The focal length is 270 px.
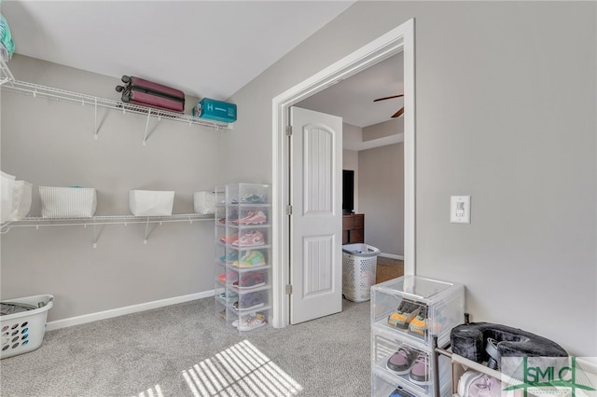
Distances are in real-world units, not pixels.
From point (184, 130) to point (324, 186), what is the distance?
176 centimetres

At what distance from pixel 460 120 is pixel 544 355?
91cm

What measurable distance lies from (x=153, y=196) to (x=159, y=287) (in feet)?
3.51

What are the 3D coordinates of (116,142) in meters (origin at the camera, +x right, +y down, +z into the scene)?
(-1.83, -0.57, 2.71)

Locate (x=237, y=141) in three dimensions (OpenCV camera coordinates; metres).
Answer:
(-0.69, -0.65, 3.03)

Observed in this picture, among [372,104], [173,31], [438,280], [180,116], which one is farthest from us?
[372,104]

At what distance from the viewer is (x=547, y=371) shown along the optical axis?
78cm

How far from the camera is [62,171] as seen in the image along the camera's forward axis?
2.43 metres

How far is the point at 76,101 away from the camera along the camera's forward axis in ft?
8.21

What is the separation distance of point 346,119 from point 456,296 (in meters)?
3.81

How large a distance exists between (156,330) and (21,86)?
2361 mm

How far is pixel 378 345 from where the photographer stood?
1.27 m

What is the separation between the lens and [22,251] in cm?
228

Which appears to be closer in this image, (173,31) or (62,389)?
(62,389)

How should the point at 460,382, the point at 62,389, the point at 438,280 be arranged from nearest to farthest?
the point at 460,382 → the point at 438,280 → the point at 62,389

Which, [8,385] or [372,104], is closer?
[8,385]

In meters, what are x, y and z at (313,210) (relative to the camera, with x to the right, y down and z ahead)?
(0.15, 0.11, 2.62)

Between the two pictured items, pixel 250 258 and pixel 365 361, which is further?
pixel 250 258

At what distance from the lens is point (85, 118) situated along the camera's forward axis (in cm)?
255

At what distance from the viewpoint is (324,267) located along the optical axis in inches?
105

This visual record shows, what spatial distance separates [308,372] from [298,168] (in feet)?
5.27

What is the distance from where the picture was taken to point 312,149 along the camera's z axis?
103 inches

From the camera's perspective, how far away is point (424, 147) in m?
1.34
